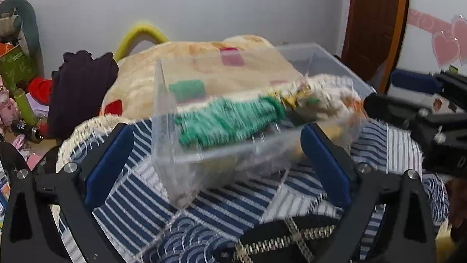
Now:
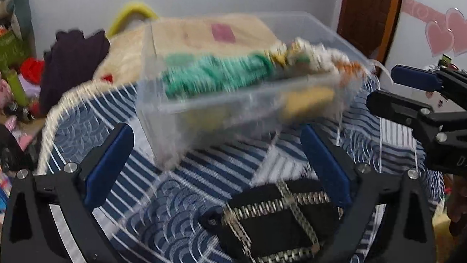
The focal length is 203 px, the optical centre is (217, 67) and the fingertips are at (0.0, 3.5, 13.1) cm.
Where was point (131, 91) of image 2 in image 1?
[143, 127]
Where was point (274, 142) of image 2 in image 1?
[284, 180]
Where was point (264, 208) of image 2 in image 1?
[273, 244]
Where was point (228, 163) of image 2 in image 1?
[240, 202]
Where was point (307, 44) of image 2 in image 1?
[317, 84]
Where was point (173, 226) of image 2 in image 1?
[188, 259]
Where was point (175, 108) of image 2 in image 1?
[189, 159]
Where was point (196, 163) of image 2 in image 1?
[209, 201]
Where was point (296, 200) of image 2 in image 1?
[303, 236]
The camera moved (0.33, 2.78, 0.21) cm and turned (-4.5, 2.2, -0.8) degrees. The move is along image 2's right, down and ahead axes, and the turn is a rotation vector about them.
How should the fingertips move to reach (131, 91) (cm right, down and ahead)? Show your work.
Match in image 1: (143, 127)
Lens distortion: too large to triangulate
Depth ~ 24.9 cm
Right of the camera ~ -11.4 cm
Down from the camera ~ 3.1 cm
Offset = (right, down, depth) - fingertips = (-11.4, 3.1, 24.9) - (0.0, 3.5, 13.1) = (-11.4, -0.4, 11.8) cm
Is that point where the fingertips would close? no
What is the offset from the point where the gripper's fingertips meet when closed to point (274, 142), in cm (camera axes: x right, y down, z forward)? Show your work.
Match in image 1: (284, 180)
Lens distortion: too large to triangulate
Depth ~ 19.2 cm
Right of the camera ~ 5.8 cm
Down from the camera ~ 7.7 cm
Offset = (right, down, depth) - fingertips = (5.8, 7.7, 19.2) - (0.0, 3.5, 13.1) = (5.8, 4.2, 6.1) cm
Is that point where the fingertips would close? no
